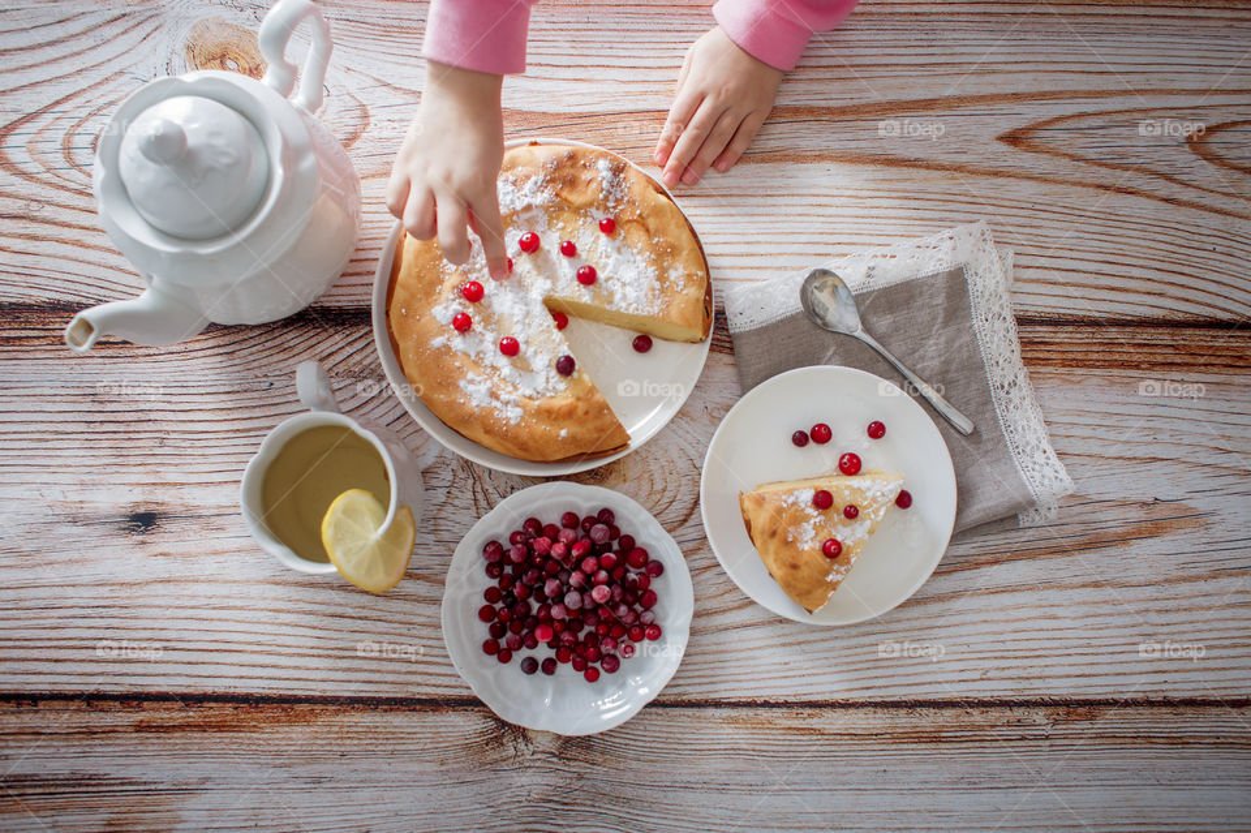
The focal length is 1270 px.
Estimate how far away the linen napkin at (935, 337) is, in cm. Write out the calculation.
Endpoints: (885, 248), (964, 530)
Physical size ≈ 18.0 cm
Size in pixels = √((964 − 885)² + (530 − 248)²) = 293 px
Depth = focal length × physical size ÷ size in pixels = 1270 × 18.0 ÷ 293 = 78.0 cm
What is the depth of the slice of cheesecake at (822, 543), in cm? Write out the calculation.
Endpoints: (742, 492), (904, 492)
Physical size ≈ 9.6 cm
Size in pixels = 904 − 742 = 162 px
Depth = focal length × physical size ÷ size in pixels = 1270 × 9.6 ÷ 162 = 75.3 cm
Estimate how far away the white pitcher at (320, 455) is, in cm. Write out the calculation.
Endpoints: (285, 421), (412, 543)
Physical size ≈ 10.1 cm
Size in pixels = √((412 − 285)² + (543 − 421)²) = 176 px
Depth = focal length × physical size ÷ size in pixels = 1270 × 10.1 ÷ 176 = 72.9 cm
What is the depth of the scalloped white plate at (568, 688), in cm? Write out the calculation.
Endpoints: (567, 482), (567, 736)
Physical size ≈ 15.3 cm
Size in pixels = 736 − 482 = 254 px
Depth = focal length × physical size ÷ size in pixels = 1270 × 15.3 ÷ 254 = 76.5 cm
